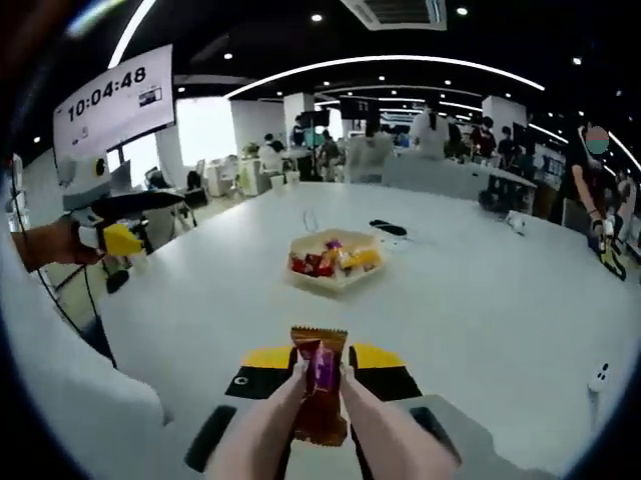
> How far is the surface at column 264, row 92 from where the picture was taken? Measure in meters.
It's roughly 4.883 meters from the lens.
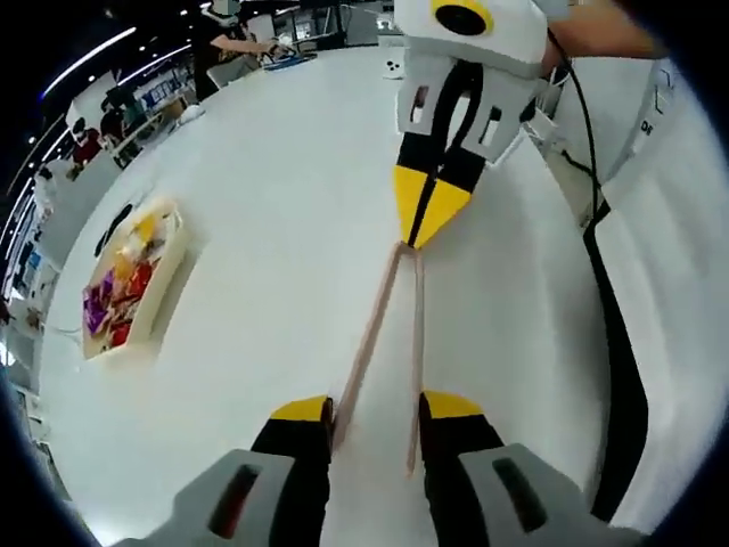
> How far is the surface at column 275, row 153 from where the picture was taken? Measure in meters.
It's roughly 0.253 meters from the lens.
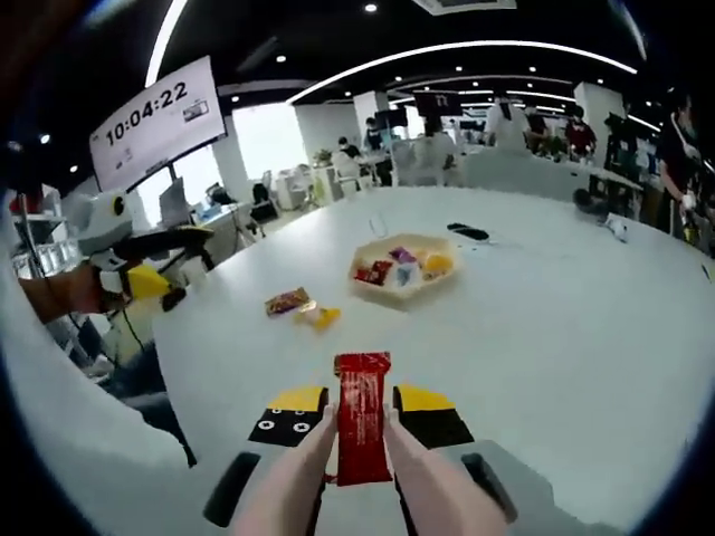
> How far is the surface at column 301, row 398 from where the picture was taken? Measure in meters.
It's roughly 0.092 meters from the lens.
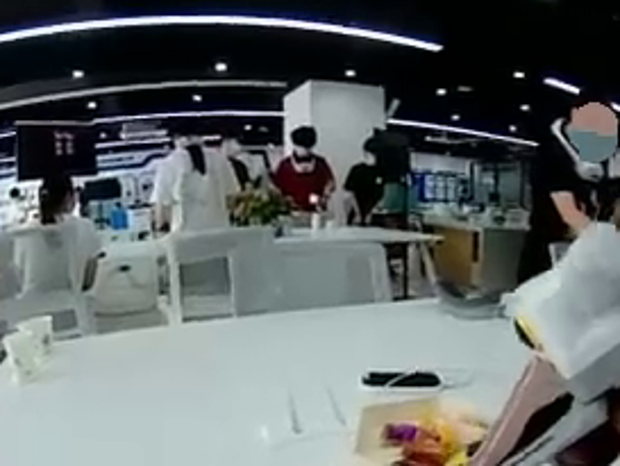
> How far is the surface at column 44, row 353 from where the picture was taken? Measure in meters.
It's roughly 0.840 meters from the lens.
